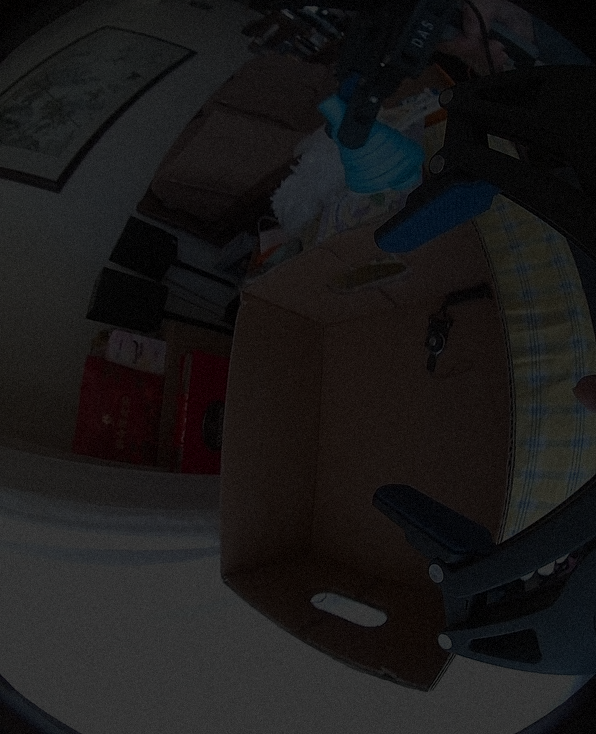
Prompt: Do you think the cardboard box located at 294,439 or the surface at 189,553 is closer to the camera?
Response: surface at 189,553

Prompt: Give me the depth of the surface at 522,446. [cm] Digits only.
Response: 19.0

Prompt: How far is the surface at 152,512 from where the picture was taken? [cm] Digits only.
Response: 24.8

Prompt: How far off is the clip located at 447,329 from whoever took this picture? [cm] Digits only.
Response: 26.7

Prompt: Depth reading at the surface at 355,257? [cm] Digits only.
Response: 23.5

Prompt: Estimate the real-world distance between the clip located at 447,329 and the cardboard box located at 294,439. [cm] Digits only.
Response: 22.1

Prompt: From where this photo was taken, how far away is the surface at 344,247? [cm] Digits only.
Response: 22.2

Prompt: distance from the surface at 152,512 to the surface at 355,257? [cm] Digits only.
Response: 32.7

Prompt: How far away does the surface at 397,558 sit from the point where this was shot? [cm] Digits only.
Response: 25.0

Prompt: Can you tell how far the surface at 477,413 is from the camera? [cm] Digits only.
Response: 23.3

